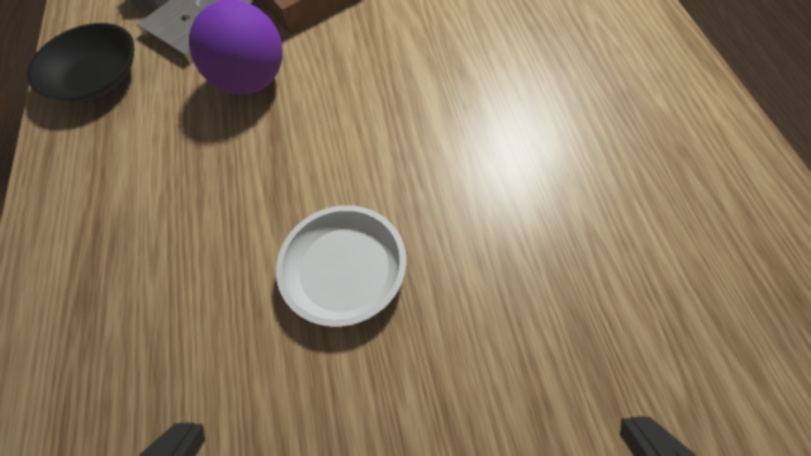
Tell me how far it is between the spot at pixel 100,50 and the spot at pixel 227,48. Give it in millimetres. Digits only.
171
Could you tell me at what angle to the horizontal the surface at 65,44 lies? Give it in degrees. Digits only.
53
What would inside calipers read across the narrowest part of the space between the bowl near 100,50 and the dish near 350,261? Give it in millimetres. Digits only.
212
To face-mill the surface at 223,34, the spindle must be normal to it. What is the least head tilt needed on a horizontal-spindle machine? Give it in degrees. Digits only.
56
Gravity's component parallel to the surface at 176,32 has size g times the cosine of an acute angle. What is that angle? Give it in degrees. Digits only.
90
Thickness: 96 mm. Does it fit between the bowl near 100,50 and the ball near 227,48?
No
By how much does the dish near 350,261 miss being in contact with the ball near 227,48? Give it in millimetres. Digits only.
123
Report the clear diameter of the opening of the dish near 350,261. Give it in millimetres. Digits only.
75
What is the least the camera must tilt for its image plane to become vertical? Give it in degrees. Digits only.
62
